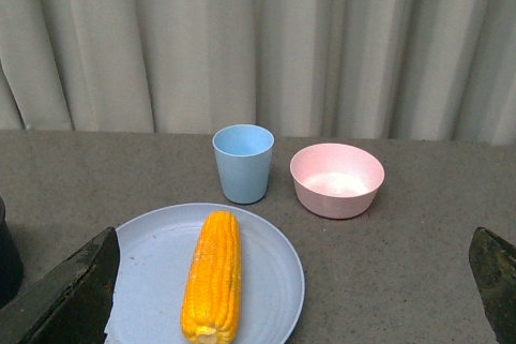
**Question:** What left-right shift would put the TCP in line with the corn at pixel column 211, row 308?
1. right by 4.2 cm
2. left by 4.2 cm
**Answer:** 2

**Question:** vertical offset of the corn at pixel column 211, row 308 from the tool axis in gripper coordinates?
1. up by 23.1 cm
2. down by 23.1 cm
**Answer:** 2

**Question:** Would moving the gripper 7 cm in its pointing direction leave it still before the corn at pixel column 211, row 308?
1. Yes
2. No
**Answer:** 1

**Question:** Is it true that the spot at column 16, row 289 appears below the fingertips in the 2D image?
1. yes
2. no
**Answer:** 1

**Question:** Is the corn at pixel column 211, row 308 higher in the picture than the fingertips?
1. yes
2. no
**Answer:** 2

